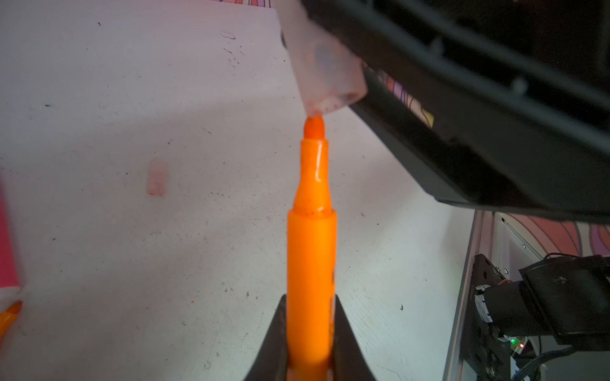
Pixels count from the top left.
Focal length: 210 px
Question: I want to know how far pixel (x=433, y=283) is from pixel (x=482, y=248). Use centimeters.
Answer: Roughly 19.2 centimeters

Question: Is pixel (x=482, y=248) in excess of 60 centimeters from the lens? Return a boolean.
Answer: False

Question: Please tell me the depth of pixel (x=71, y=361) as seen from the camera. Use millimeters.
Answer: Roughly 141 millimeters

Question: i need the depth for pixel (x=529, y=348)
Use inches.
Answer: Roughly 12.9 inches

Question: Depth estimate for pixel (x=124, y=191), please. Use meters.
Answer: Roughly 0.203 meters

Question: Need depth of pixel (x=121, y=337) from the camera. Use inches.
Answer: Roughly 6.1 inches

